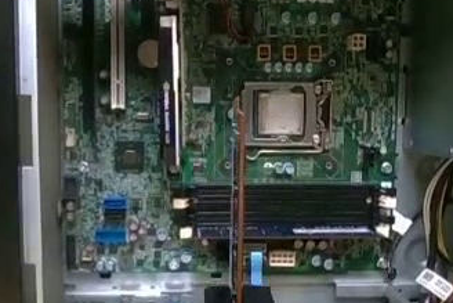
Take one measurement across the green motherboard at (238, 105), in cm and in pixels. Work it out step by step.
True size ≈ 24.3 cm
Endpoints: (62, 105), (395, 105)
Apparent size = 395 − 62 = 333 px
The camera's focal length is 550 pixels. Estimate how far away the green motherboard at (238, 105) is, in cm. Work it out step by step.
Depth = focal length × true size / apparent size = 550 × 24.3 / 333 = 40.1 cm
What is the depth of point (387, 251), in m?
0.413
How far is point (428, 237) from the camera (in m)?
0.415
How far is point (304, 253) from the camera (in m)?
0.410
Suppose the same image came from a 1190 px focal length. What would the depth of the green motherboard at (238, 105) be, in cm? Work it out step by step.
Depth = focal length × true size / apparent size = 1190 × 24.3 / 333 = 86.8 cm
